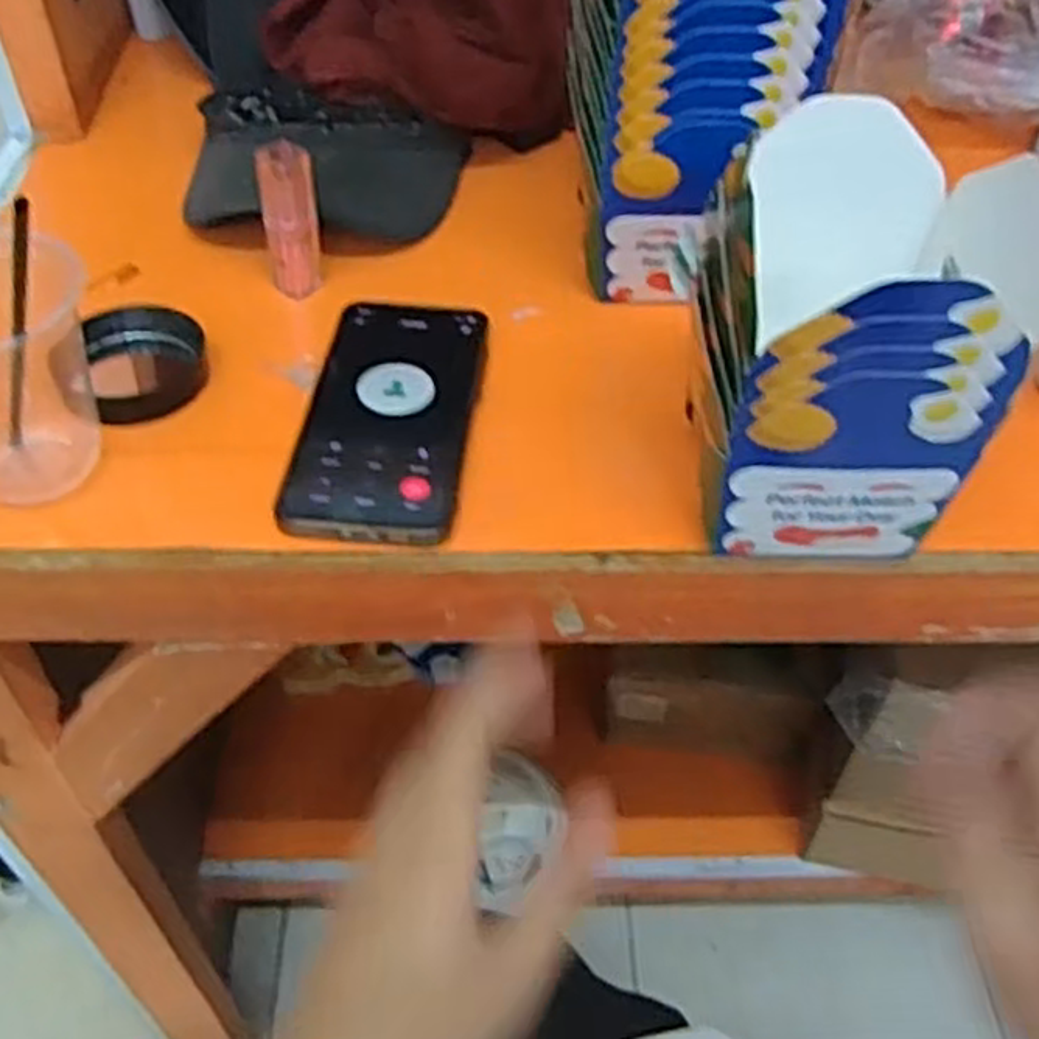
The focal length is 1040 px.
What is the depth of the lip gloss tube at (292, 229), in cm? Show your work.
Edges: (280, 140), (301, 298)
True span across the view ≈ 8.6 cm
Span in pixels = sqrt((301 - 280)^2 + (298 - 140)^2) = 159 px
Depth = focal length * true span / span in pixels = 1040 * 8.6 / 159 = 56.3 cm
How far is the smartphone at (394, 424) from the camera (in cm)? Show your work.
Edges: (407, 306), (358, 542)
True span across the view ≈ 11.7 cm
Span in pixels = sqrt((407 - 358)^2 + (542 - 306)^2) = 241 px
Depth = focal length * true span / span in pixels = 1040 * 11.7 / 241 = 50.5 cm
